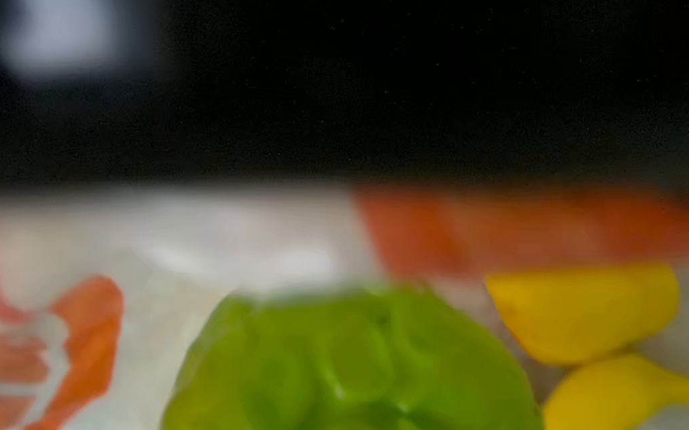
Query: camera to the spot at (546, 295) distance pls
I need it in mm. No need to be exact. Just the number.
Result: 165
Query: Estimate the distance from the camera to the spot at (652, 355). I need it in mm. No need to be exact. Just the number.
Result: 181
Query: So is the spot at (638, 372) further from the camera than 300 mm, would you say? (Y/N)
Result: N
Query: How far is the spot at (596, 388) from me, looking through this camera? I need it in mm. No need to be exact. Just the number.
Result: 166
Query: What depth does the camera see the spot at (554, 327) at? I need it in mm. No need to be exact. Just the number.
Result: 166
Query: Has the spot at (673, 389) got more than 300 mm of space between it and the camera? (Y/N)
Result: N
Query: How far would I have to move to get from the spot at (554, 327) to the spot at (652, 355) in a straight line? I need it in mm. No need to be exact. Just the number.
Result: 52
